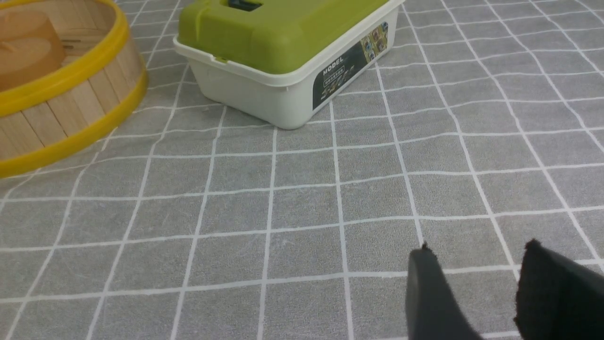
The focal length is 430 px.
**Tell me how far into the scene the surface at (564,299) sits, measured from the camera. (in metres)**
Roughly 0.100 metres

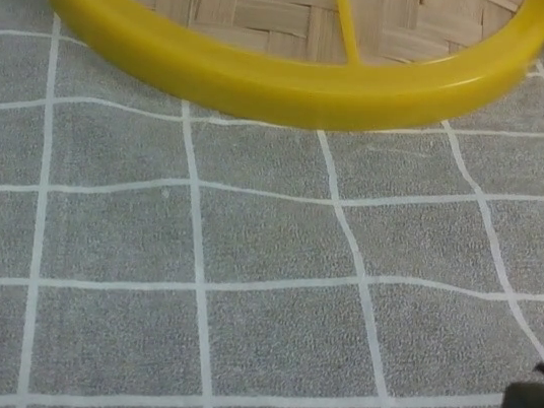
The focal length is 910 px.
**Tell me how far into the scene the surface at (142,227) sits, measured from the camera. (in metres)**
Roughly 0.273 metres

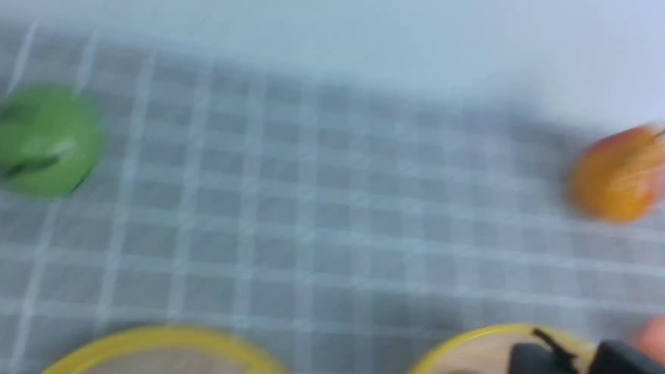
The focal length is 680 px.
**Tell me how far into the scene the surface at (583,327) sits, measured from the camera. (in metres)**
Roughly 0.608 metres

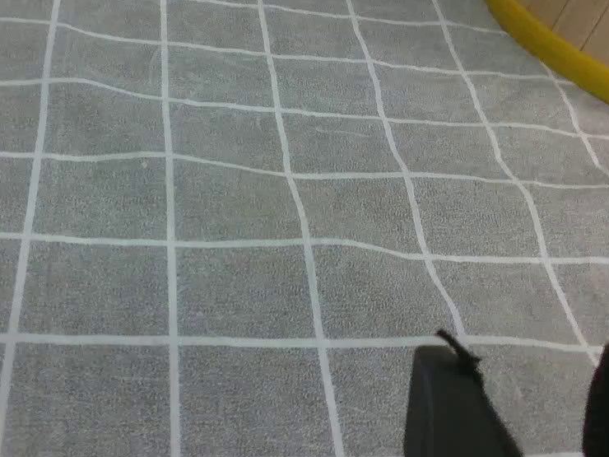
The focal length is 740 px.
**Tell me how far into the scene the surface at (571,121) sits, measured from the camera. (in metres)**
Roughly 0.356 metres

